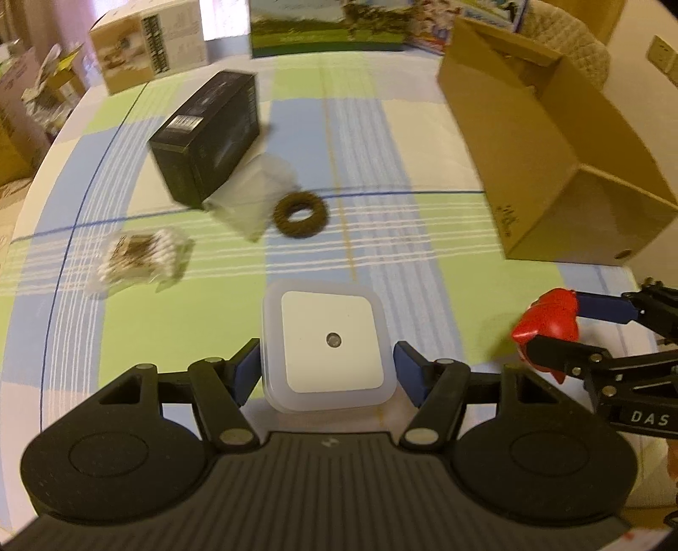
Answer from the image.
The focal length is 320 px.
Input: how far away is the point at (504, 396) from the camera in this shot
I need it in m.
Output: 0.07
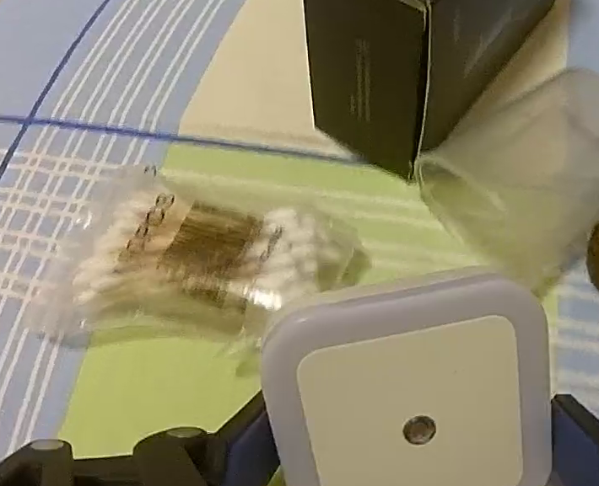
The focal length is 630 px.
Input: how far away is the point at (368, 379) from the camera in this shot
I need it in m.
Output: 0.13
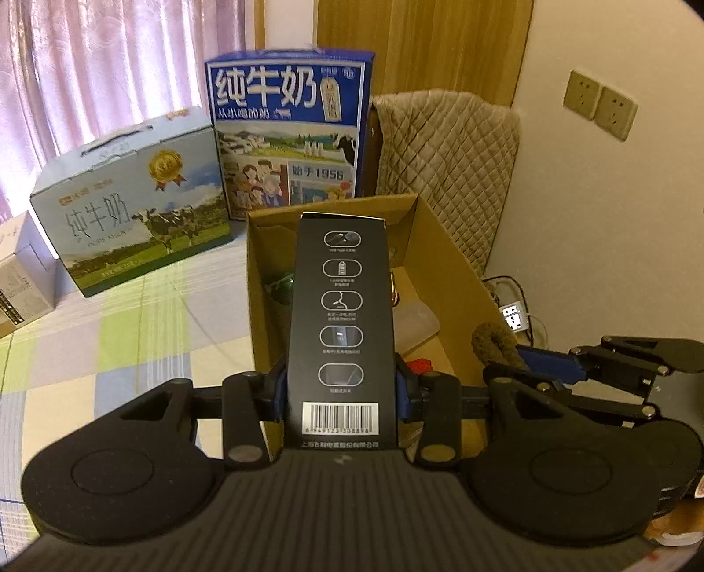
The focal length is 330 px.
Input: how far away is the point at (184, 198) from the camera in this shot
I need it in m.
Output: 0.41
